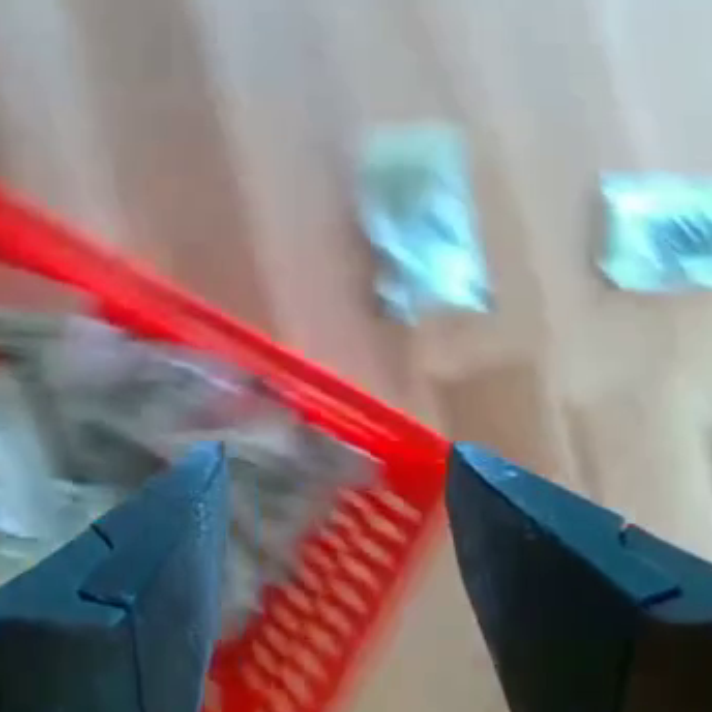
Checking alignment with the basket at <54, 497>: does the arm go left or right?
left

How much more forward travel do the fingers need to be level with the basket at <54, 497>? (in centimeters) Digits only.
6.7

Going by the picture from the wrist, should the gripper shift up or shift down to point at the basket at <54, 497>?
down

